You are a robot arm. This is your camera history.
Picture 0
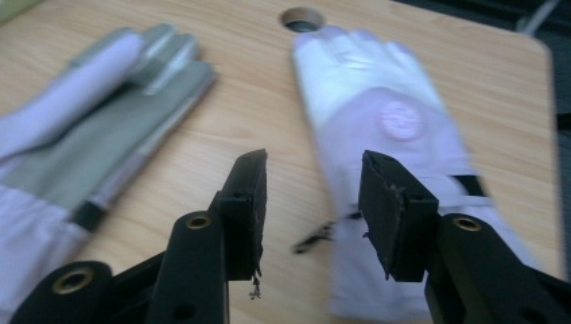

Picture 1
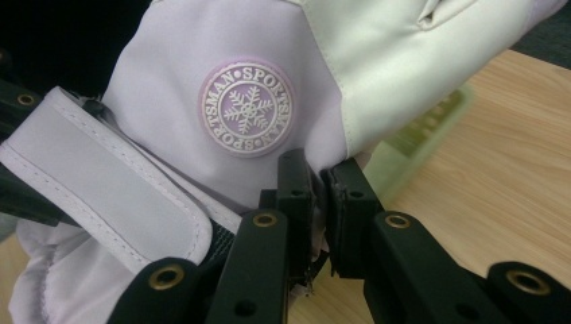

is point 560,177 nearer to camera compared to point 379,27 No.
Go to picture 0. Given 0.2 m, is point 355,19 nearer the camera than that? No.
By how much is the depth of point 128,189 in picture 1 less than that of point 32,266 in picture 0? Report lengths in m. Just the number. 0.064
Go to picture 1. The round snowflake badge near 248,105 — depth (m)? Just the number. 0.092
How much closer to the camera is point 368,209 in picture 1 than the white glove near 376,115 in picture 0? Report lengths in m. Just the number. 0.109
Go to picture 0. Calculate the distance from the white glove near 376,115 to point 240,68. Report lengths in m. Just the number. 0.144
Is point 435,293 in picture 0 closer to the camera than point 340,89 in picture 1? Yes.
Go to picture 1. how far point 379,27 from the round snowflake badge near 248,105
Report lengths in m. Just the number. 0.047
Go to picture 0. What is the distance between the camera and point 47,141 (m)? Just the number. 0.183
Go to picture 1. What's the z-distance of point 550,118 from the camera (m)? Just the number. 0.292
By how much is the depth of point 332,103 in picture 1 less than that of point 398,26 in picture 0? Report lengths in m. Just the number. 0.223
